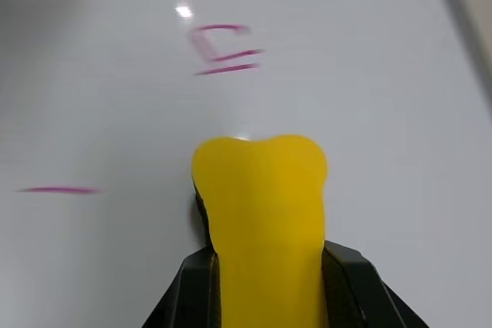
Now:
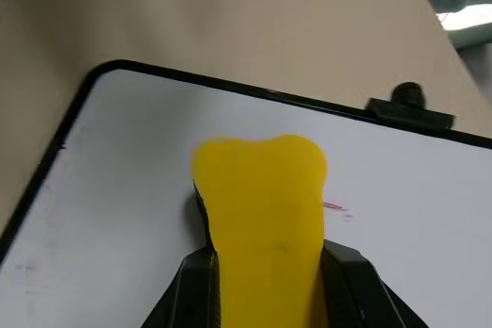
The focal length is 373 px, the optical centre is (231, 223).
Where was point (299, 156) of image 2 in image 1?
moved
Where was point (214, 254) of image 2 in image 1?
on the gripper
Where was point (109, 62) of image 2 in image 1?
out of view
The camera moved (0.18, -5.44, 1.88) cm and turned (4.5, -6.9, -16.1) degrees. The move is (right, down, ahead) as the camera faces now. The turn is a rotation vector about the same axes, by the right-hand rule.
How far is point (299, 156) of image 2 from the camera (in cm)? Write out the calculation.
Match in image 1: it moved, so can't triangulate
Estimated depth ≈ 10.2 cm
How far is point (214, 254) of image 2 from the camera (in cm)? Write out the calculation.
Match in image 1: it moves with the camera, so can't triangulate
Estimated depth ≈ 9.2 cm
